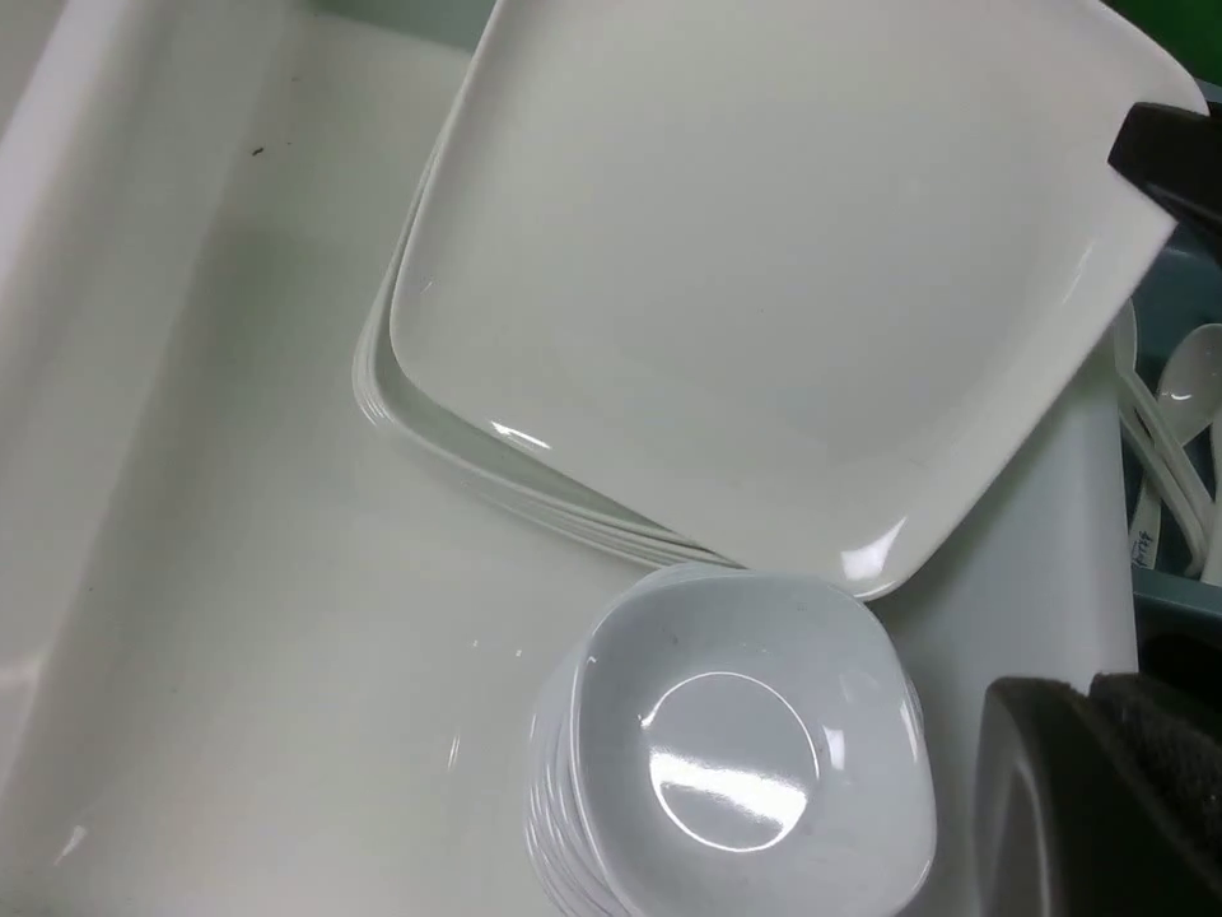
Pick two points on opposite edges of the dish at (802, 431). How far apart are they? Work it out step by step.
Actual span ≈ 25.9 cm
Edge pixels: (461, 93), (1086, 352)
Apparent span = √((1086 − 461)² + (352 − 93)²) = 677 px
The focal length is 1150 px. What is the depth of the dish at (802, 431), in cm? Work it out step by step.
Depth = focal length × actual span ÷ apparent span = 1150 × 25.9 ÷ 677 = 44.0 cm
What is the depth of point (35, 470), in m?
0.425
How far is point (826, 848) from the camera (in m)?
0.401
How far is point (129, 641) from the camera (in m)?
0.455
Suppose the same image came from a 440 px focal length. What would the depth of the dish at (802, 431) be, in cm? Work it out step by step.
Depth = focal length × actual span ÷ apparent span = 440 × 25.9 ÷ 677 = 16.8 cm
